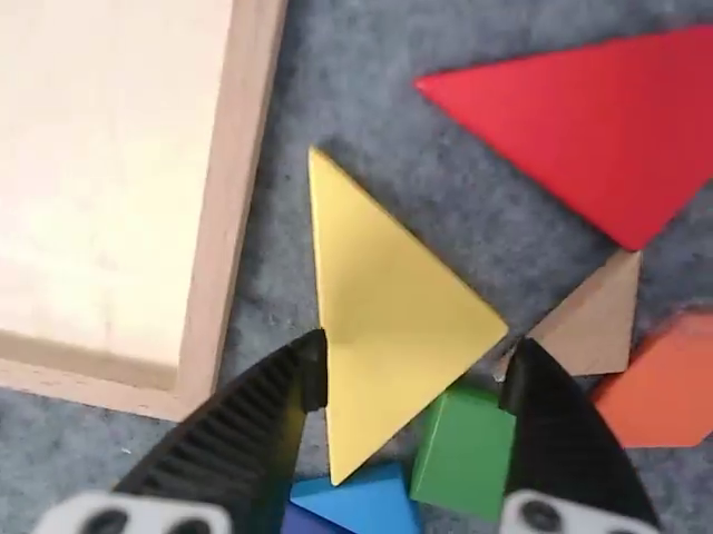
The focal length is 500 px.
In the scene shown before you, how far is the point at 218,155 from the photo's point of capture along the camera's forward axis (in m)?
0.119

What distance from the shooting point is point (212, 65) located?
0.116 m

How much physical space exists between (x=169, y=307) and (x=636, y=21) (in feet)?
0.439

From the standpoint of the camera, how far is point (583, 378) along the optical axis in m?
0.144

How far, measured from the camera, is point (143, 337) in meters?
0.141

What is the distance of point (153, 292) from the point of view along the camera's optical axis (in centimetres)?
13.7

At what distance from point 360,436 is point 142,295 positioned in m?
0.072

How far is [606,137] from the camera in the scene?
0.388ft

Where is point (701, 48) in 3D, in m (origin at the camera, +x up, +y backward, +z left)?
(0.047, -0.111, -0.077)

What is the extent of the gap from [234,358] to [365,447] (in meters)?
0.046

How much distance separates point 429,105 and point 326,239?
0.133 ft

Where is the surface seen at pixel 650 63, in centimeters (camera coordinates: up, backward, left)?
(4.4, -11.3, -6.6)

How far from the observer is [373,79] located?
0.119 m

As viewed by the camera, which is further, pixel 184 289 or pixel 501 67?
pixel 184 289

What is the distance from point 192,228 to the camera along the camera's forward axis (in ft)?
0.425
